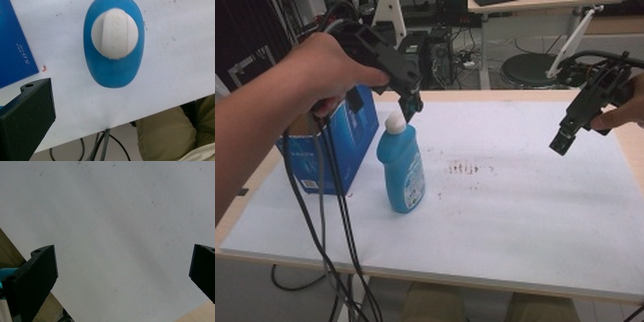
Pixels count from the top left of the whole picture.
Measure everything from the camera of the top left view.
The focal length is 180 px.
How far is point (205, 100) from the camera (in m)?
0.511
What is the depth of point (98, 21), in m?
0.118
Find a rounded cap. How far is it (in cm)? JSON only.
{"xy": [114, 33], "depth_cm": 11.5}
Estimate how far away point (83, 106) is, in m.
0.329
